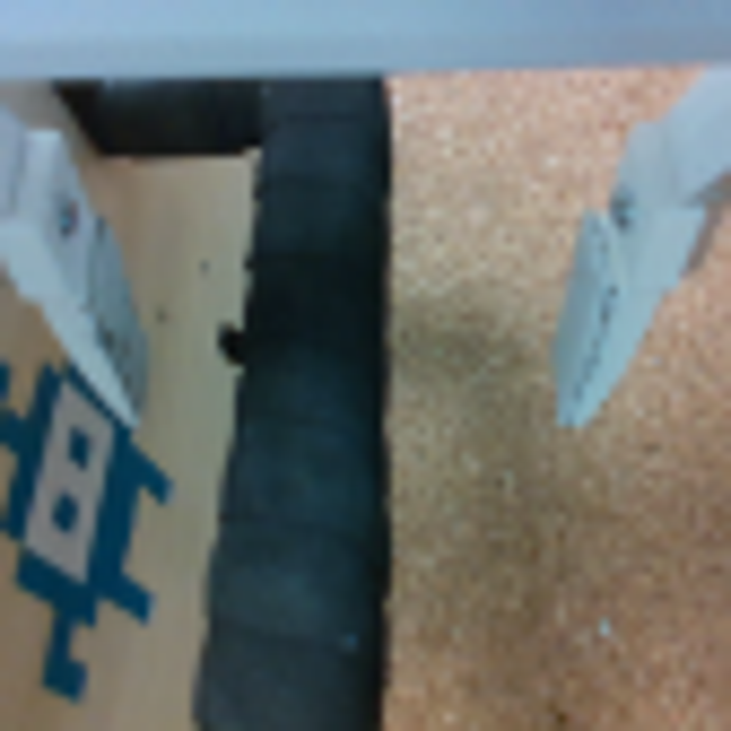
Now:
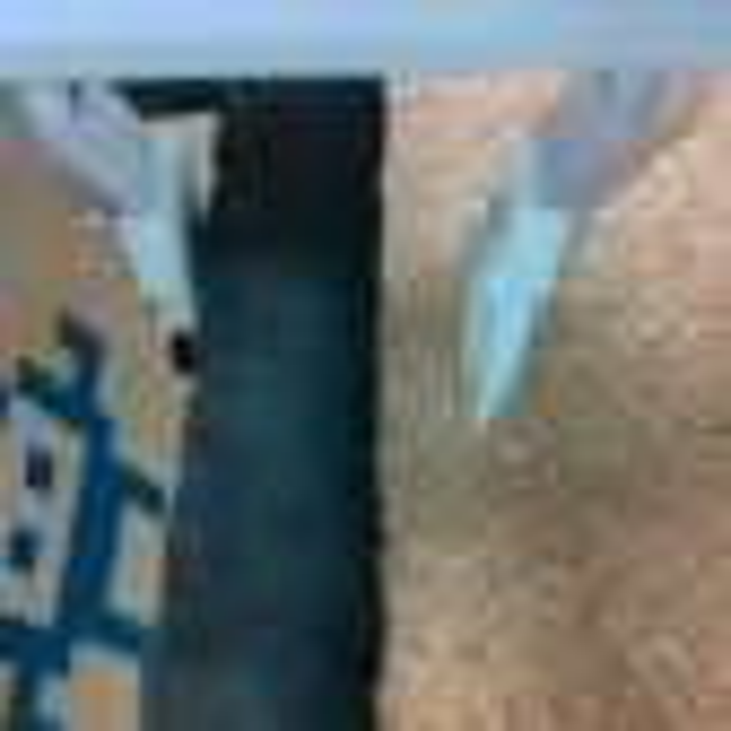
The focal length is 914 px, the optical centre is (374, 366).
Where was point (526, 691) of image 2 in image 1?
[483, 671]
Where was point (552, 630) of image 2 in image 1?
[507, 618]
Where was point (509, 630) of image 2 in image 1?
[469, 619]
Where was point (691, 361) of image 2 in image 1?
[630, 390]
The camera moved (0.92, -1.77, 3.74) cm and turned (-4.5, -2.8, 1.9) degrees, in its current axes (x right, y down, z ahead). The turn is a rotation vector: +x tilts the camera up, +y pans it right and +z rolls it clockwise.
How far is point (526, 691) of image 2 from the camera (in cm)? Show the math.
In image 1: (483, 671)
Lens distortion: small
Without the rotation = (483, 671) rotated by (4.5, 2.8, -1.9) degrees = (534, 591)
Disparity in y = 591 - 691 = -100 px
Pixels from centre = 591 - 366 = 225 px
Depth = (focal length * move down - pixels from centre * move ahead) / disparity = (914 * (-1.77) - 225 * 3.74) / (-100) = (-1617.78 - 841.5) / (-100) = -2459.28 / (-100) = 24.6 cm
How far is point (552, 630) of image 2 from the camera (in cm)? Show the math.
In image 1: (507, 618)
Lens distortion: small
Without the rotation = (507, 618) rotated by (4.5, 2.8, -1.9) degrees = (557, 539)
Disparity in y = 539 - 630 = -91 px
Pixels from centre = 539 - 366 = 173 px
Depth = (focal length * move down - pixels from centre * move ahead) / disparity = (914 * (-1.77) - 173 * 3.74) / (-91) = (-1617.78 - 647.02) / (-91) = -2264.8 / (-91) = 24.9 cm
